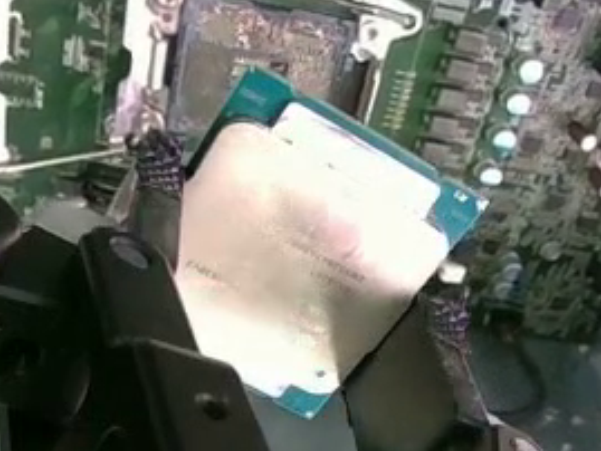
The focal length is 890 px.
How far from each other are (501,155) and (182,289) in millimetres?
218

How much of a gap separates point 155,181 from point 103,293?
0.131ft

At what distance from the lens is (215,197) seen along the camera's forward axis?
0.14 m

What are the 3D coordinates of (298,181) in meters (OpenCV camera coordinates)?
(-0.001, -0.006, 0.139)

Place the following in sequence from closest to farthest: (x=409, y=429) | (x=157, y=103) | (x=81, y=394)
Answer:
(x=81, y=394), (x=409, y=429), (x=157, y=103)

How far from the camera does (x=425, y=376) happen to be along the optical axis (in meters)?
0.14

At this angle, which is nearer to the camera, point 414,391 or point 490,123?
point 414,391

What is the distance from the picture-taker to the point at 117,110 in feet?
1.04

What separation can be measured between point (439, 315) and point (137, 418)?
7.7 centimetres

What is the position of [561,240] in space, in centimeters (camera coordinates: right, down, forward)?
(10.2, 0.7, 36.1)

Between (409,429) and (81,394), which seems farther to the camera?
(409,429)

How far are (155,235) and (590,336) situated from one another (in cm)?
29.1

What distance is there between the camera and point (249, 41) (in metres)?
0.31

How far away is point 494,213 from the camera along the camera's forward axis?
1.160 ft

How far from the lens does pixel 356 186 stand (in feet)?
0.46

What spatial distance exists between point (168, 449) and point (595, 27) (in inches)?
11.13

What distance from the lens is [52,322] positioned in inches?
4.02

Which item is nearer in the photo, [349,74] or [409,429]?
[409,429]

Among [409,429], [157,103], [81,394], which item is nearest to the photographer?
[81,394]

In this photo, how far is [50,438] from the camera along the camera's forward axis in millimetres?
104

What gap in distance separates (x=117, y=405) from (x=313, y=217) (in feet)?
0.20

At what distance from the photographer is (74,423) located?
9.3 cm

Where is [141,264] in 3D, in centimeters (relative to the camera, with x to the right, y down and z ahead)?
(-2.0, 0.5, 10.8)
